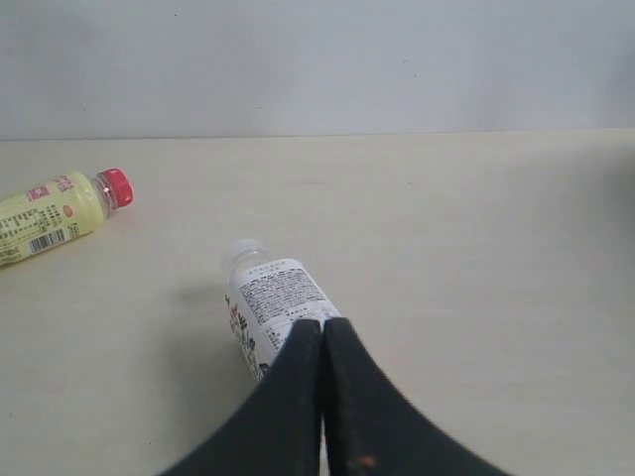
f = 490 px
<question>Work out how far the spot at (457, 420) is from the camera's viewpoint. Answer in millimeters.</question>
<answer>314 mm</answer>
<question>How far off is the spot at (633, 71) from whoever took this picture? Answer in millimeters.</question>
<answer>638 mm</answer>
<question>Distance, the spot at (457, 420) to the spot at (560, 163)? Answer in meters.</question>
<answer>0.420 m</answer>
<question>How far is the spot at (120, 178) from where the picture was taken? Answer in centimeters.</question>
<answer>51.0 cm</answer>
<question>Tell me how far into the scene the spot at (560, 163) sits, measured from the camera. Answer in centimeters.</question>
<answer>61.6 cm</answer>
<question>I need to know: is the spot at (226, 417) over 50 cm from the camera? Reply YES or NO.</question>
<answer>NO</answer>
